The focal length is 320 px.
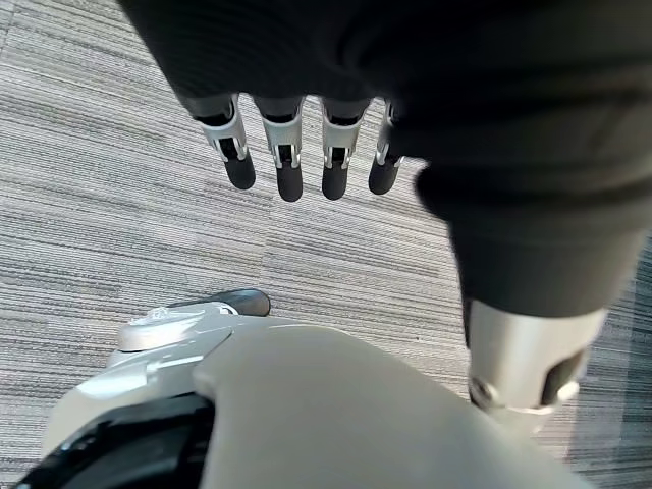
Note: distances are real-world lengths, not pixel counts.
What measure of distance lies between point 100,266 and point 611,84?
0.609 metres

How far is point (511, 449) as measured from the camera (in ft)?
0.239

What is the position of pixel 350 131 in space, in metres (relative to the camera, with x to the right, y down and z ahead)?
(0.008, -0.062, 0.152)

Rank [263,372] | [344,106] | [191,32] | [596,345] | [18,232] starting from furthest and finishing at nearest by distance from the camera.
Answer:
[596,345] → [18,232] → [344,106] → [263,372] → [191,32]

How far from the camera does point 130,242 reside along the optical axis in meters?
0.511

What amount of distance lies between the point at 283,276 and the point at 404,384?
49.4 centimetres

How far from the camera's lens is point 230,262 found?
550mm

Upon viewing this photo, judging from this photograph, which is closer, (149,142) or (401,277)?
(149,142)

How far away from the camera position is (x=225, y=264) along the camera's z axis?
1.797ft

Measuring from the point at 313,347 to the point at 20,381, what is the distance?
0.603 m

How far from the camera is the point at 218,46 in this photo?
6.7 centimetres

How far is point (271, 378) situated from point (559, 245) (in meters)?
0.078

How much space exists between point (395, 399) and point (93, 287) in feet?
1.865

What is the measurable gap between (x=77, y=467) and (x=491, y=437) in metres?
0.101

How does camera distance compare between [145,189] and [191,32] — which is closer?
[191,32]

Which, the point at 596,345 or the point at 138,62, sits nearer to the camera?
the point at 138,62

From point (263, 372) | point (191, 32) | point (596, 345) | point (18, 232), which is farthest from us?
point (596, 345)

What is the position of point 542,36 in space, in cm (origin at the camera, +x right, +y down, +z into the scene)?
(2.8, -3.0, 4.2)

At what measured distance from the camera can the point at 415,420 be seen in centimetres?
7.7

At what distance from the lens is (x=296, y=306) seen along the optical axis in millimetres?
578

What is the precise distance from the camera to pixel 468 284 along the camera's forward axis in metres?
0.069

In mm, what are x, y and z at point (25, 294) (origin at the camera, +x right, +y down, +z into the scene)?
(-459, 48, 475)

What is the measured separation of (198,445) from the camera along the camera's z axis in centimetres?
8.3
